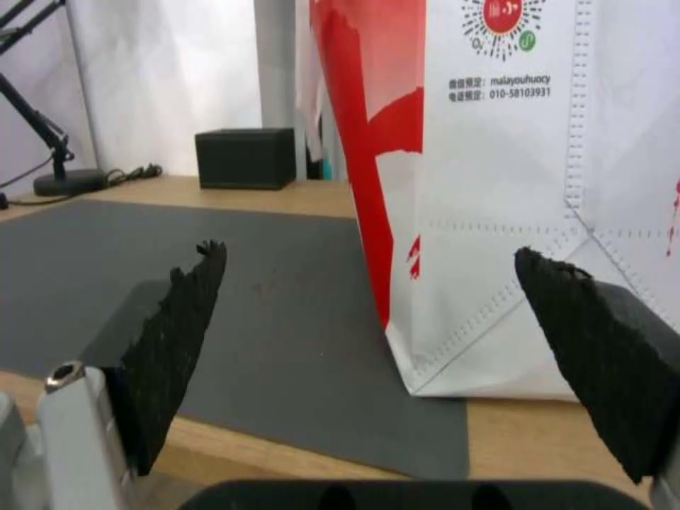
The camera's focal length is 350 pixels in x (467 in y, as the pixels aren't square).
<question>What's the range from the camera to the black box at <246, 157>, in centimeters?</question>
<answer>78.1 centimeters</answer>
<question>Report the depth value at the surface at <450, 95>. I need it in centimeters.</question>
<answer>21.9 centimeters</answer>
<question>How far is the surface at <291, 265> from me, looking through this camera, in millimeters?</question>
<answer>491 millimeters</answer>
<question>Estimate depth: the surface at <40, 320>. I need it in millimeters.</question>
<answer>390 millimeters</answer>
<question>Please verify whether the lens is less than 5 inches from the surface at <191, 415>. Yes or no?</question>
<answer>no</answer>
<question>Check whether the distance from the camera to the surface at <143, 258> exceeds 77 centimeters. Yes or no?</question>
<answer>no</answer>
